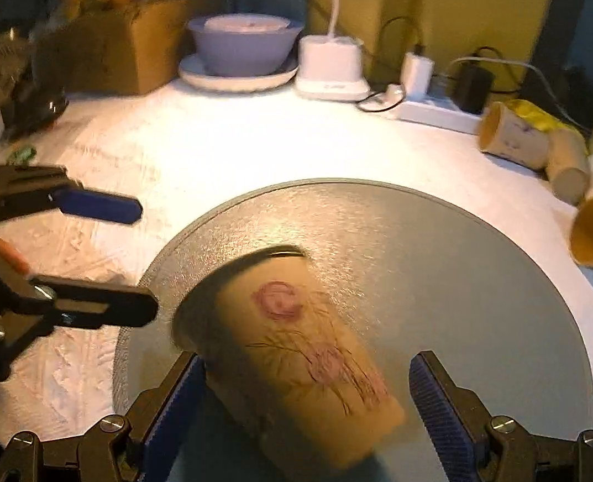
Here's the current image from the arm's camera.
Distance between point (554, 141) and point (197, 461) please
[inches] Round it. Digits only. 19
Check which of point (95, 120) and point (348, 39) is farther from the camera. point (348, 39)
Looking at this photo, is point (554, 141) or point (404, 465) farther from where the picture was taken? point (554, 141)
Range to point (197, 461) in inches? Round it. Digits only. 5
